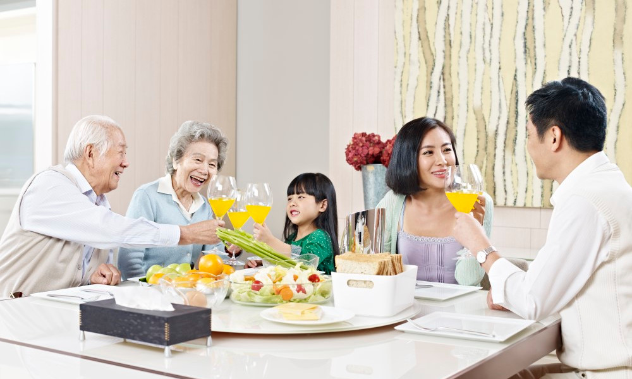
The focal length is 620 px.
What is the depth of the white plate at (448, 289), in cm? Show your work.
Edges: (416, 282), (482, 288)
Physical span ≈ 19.5 cm
Span in pixels = √((482 - 416)² + (288 - 282)²) = 66 px
Distance = focal length × physical span / span in pixels = 620 × 19.5 / 66 = 183.2 cm
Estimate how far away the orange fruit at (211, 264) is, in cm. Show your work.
Edges: (198, 264), (224, 264)
Physical span ≈ 7.2 cm
Span in pixels = 224 - 198 = 26 px
Distance = focal length × physical span / span in pixels = 620 × 7.2 / 26 = 171.7 cm
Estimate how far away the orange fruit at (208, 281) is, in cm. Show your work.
Edges: (197, 281), (216, 280)
Physical span ≈ 4.2 cm
Span in pixels = √((216 - 197)² + (281 - 280)²) = 19 px
Distance = focal length × physical span / span in pixels = 620 × 4.2 / 19 = 137.1 cm
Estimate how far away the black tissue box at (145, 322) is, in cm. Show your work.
Edges: (79, 317), (211, 327)
Physical span ≈ 24.3 cm
Span in pixels = √((211 - 79)² + (327 - 317)²) = 132 px
Distance = focal length × physical span / span in pixels = 620 × 24.3 / 132 = 114.1 cm
